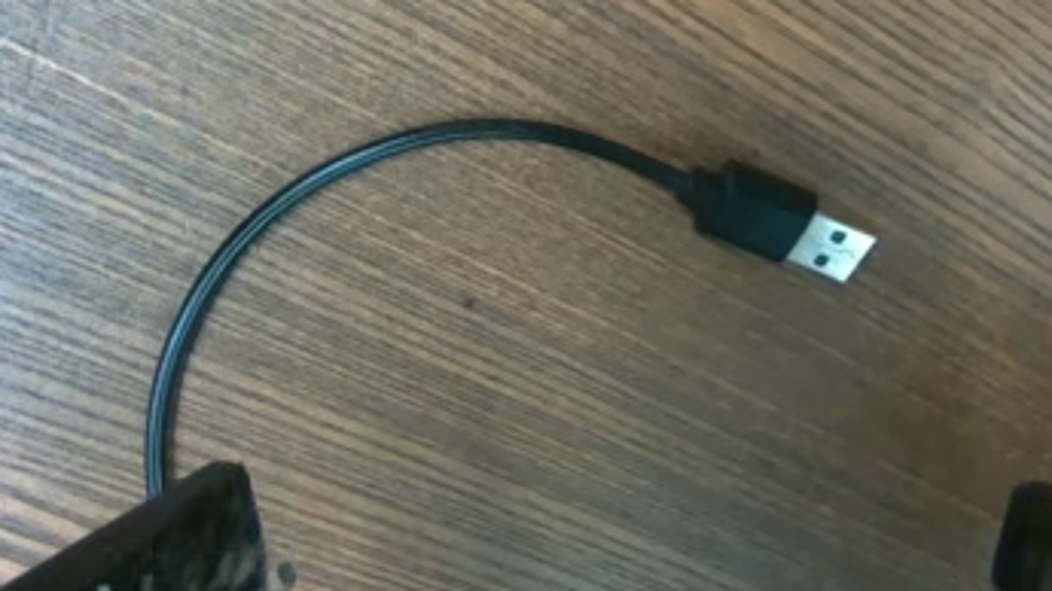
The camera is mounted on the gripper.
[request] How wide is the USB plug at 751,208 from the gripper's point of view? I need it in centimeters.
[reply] 1.4 centimeters or so.
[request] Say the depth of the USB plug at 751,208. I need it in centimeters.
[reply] I'd estimate 17.1 centimeters.
